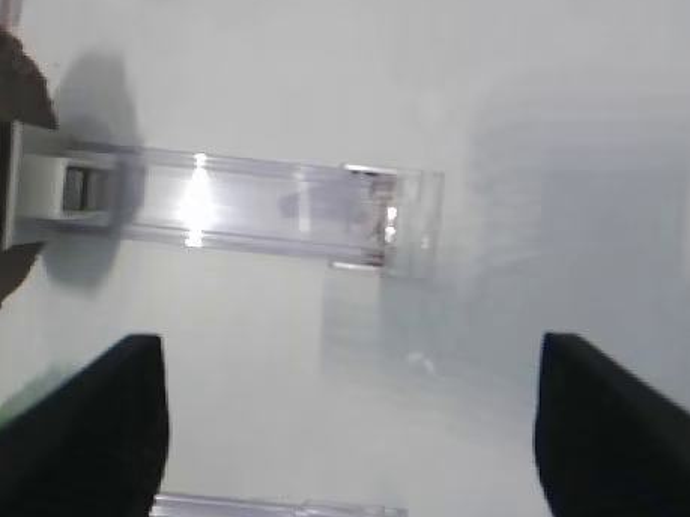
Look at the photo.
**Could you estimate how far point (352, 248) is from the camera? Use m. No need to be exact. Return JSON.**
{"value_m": 0.27}

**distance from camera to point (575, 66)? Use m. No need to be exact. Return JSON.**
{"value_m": 0.26}

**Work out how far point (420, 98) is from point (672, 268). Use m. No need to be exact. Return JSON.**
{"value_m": 0.11}

